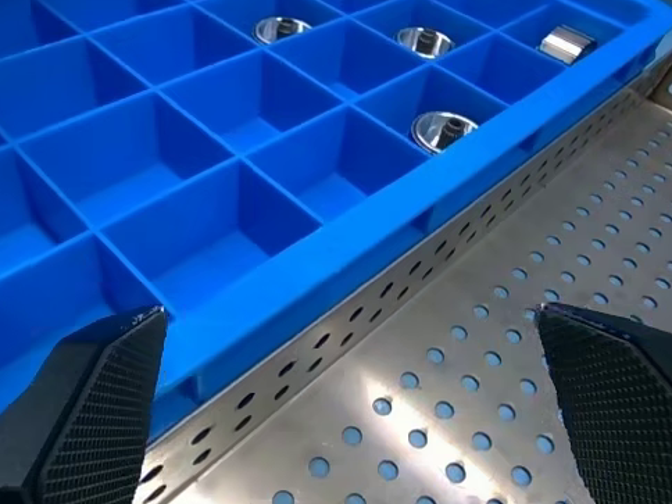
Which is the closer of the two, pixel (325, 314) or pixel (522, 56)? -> pixel (325, 314)
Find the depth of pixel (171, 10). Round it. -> about 27cm
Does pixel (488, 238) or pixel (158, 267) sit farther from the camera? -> pixel (488, 238)
